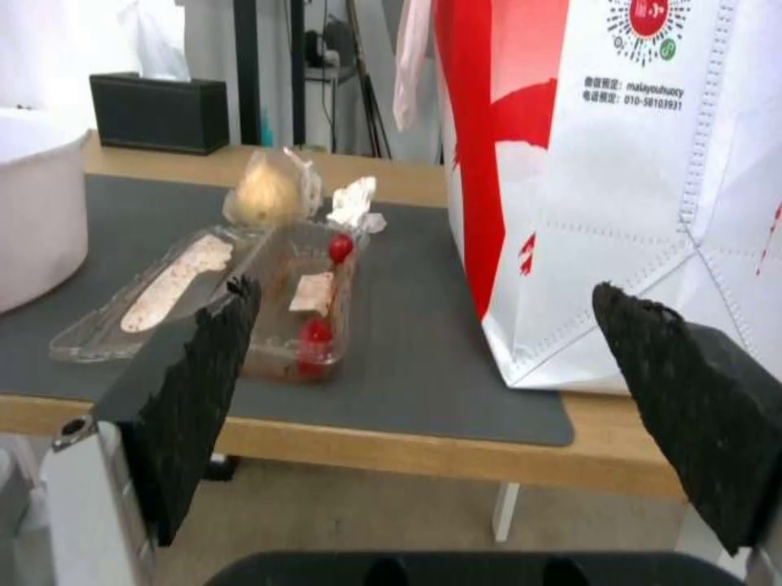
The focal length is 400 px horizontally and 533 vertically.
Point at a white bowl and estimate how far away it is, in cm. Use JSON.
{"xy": [41, 165], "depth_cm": 33.6}
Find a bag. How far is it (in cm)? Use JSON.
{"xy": [612, 127], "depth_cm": 24.5}
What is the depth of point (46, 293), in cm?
36.9
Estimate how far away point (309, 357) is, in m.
0.283
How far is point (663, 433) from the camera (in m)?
0.095
